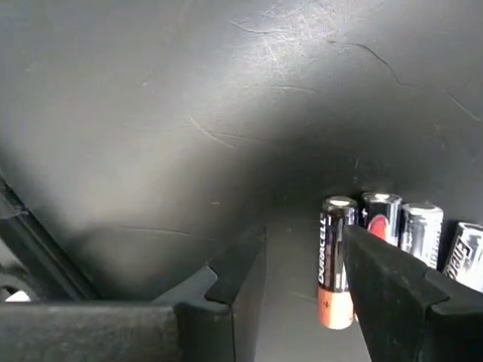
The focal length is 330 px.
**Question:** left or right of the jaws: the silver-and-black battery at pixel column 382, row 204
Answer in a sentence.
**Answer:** The silver-and-black battery at pixel column 382, row 204 lies to the gripper's right.

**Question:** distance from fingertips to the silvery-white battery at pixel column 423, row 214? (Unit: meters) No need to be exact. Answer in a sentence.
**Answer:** Distance from the claw tips to the silvery-white battery at pixel column 423, row 214 is estimated at 0.04 m.

